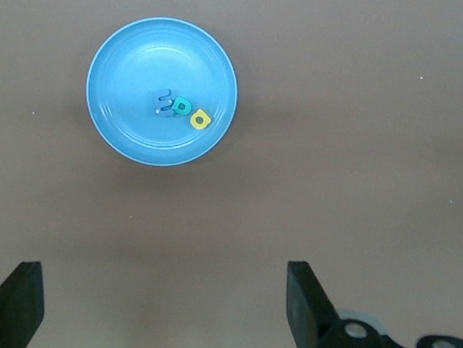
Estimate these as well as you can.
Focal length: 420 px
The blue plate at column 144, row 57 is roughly 19.6 centimetres across.
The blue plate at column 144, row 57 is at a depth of 55.0 centimetres.
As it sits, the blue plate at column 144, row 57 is 1.9 centimetres tall.
